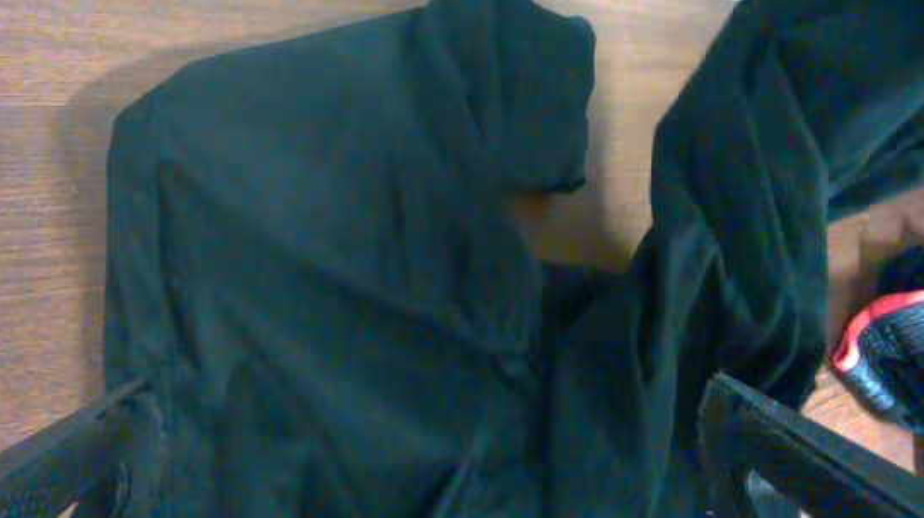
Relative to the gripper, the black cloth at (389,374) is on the left.
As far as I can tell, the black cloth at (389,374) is 0.275 metres from the camera.
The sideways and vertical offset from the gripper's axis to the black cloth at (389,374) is 0.022 metres left and 0.121 metres down.
